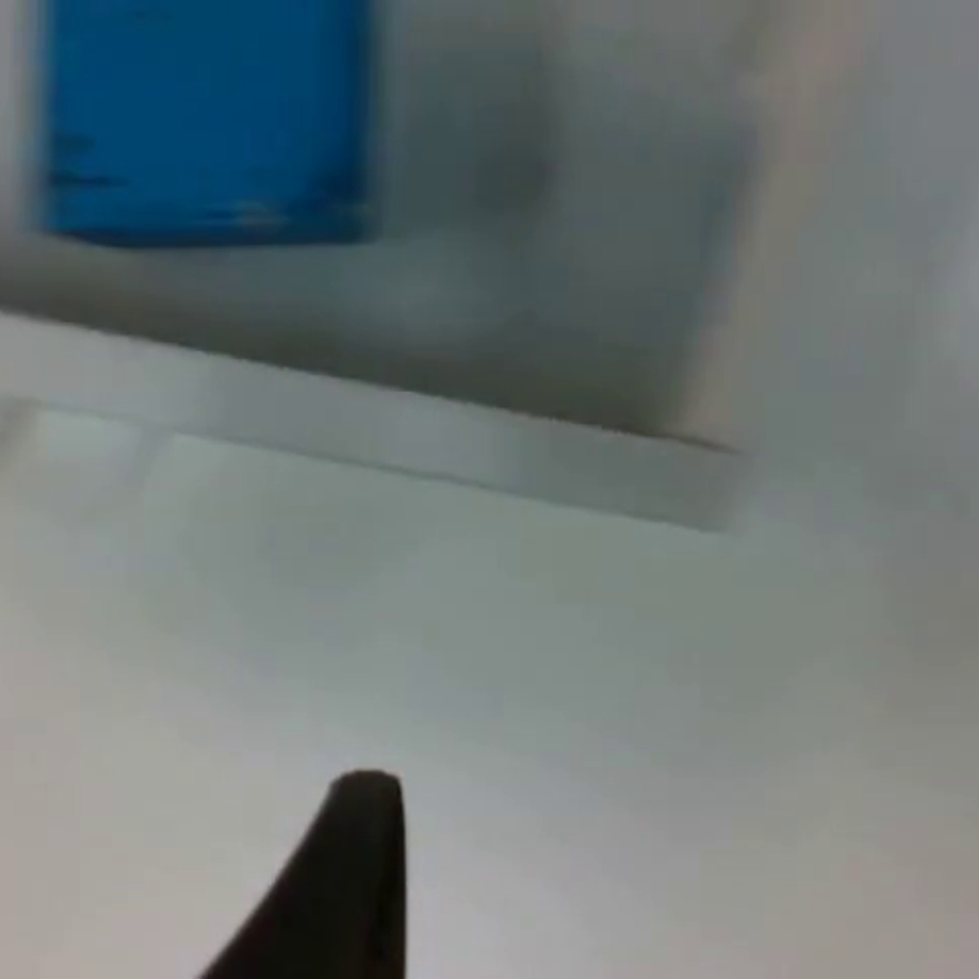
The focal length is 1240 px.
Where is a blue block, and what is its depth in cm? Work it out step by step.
Position in the image: (204, 121)
Edge pixels: (41, 124), (368, 124)
Apparent span = 368 - 41 = 327 px
Physical span ≈ 4.9 cm
Depth = focal length * physical span / apparent span = 1240 * 4.9 / 327 = 18.6 cm
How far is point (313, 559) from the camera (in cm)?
25.4
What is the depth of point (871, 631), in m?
0.256
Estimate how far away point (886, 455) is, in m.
0.257
